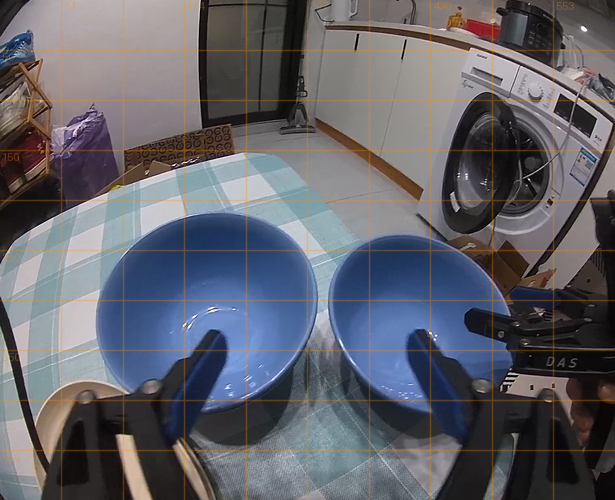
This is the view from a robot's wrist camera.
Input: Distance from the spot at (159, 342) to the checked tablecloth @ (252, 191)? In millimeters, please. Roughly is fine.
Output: Best guess: 294 mm.
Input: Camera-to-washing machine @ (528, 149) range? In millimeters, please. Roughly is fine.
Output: The depth is 644 mm.
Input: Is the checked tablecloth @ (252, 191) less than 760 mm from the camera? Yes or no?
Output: yes
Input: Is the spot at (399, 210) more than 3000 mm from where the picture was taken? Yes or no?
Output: no
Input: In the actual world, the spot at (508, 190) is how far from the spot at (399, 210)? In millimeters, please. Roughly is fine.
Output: Roughly 728 mm in a straight line.
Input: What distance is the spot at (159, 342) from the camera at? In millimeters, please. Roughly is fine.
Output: Depth: 196 mm.
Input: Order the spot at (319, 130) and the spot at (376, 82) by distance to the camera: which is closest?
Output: The nearer one is the spot at (376, 82).
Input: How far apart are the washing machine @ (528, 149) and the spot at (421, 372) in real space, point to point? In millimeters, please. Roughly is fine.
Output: Somewhere around 1032 mm.
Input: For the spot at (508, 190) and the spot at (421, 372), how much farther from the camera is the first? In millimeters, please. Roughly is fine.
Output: Around 403 mm, I think.
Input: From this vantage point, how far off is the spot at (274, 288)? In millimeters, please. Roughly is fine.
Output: 231 mm.
